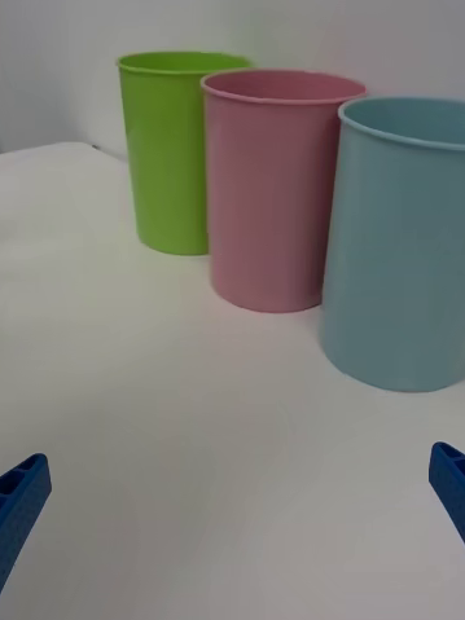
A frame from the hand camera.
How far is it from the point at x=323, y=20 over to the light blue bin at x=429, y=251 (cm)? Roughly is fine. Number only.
32
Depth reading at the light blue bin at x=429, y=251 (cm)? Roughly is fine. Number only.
38
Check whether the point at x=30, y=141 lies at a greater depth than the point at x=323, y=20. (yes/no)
yes
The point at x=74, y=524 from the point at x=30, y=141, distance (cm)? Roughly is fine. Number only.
121
